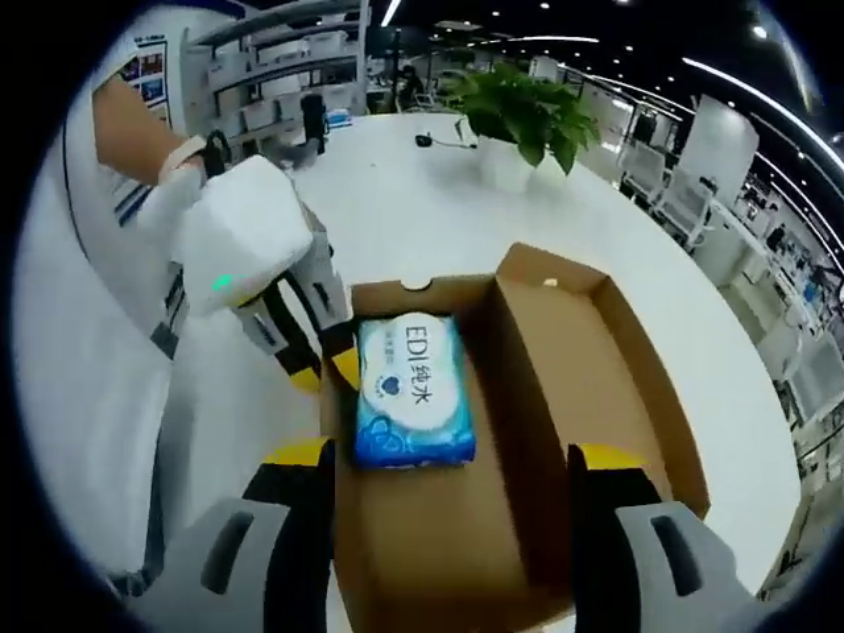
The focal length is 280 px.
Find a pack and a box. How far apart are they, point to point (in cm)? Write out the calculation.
Pack: pixel (410, 391), depth: about 21.3 cm
Box: pixel (434, 529), depth: about 19.2 cm
Difference across the image: about 12.7 cm
Depth difference = 21.3 - 19.2 = 2.1 cm
Straight-line distance = sqrt(difference across the image^2 + depth difference^2) = sqrt(12.7^2 + 2.1^2) = 12.9 cm
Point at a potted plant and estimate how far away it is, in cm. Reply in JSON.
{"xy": [521, 111], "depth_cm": 42.7}
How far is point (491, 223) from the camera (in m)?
0.50
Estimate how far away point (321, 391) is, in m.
0.18
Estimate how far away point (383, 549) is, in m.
0.17
